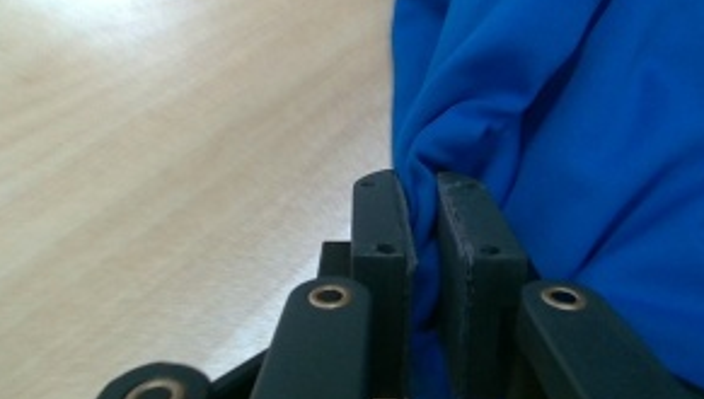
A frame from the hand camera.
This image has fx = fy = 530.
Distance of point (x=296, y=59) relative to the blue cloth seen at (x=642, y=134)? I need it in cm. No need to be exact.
Somewhere around 10 cm.
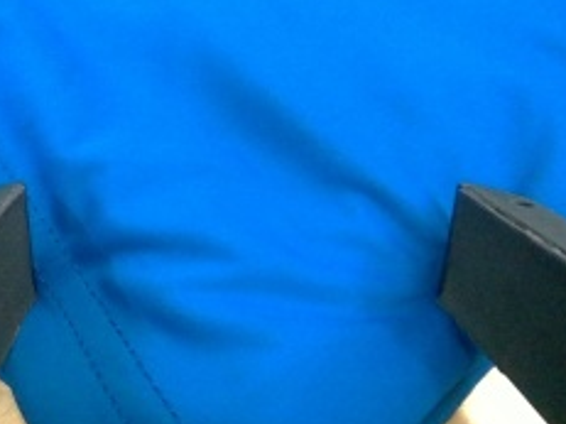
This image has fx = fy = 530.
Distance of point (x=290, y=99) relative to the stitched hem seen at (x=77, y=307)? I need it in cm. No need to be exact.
Somewhere around 7 cm.
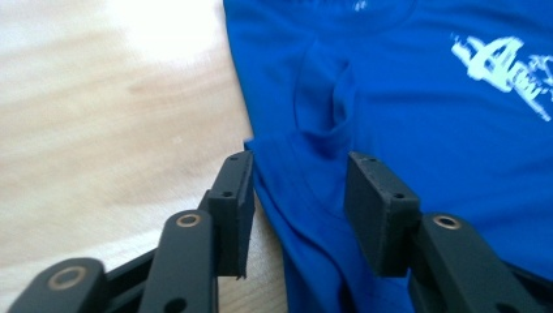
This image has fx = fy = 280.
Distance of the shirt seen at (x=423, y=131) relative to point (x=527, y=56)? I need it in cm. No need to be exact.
Somewhere around 12 cm.
